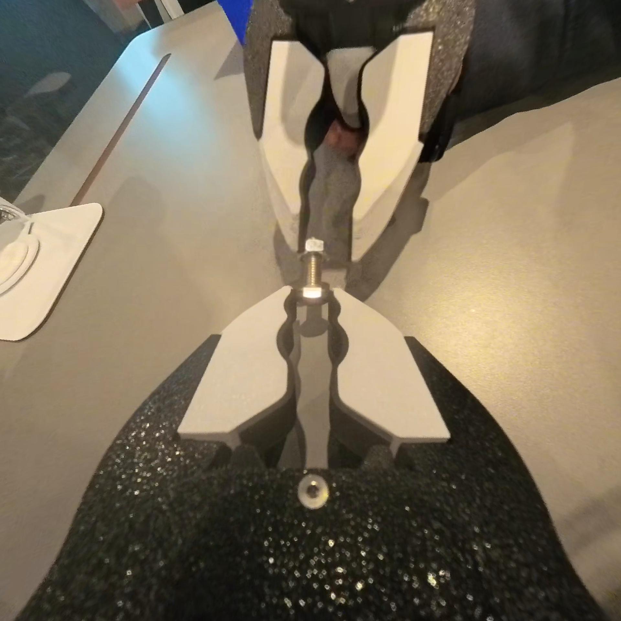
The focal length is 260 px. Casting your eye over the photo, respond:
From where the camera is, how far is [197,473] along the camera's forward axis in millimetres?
56

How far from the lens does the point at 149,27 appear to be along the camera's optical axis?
2.655 meters

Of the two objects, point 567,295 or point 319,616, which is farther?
point 567,295

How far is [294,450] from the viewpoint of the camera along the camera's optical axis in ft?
0.453

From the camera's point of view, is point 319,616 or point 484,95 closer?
point 319,616

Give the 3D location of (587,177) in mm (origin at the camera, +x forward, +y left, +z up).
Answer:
(148, -157, 76)

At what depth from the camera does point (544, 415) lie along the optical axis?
113 mm

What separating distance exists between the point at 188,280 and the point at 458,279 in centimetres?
19.5

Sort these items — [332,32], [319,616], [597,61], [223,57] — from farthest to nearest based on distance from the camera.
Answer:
[223,57]
[597,61]
[332,32]
[319,616]

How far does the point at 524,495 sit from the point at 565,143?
0.688 feet

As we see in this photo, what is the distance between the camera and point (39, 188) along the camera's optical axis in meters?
0.388

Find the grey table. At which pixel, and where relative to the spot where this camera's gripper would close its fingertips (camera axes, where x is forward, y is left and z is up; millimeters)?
(487, 302), offset (-6, -93, -5)

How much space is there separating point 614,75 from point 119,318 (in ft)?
1.294

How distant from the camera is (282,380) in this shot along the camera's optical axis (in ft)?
0.255

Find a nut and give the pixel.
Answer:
(314, 245)

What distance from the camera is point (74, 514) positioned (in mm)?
161

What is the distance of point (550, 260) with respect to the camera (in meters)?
0.136

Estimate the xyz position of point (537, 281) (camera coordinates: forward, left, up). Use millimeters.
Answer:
(135, -117, 15)

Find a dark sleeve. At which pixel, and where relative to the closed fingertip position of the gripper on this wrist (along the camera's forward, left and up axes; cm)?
(537, 50), offset (1.3, -13.6, 14.7)

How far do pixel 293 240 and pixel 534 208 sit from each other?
0.141 meters

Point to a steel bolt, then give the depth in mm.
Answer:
[311,268], 143 mm
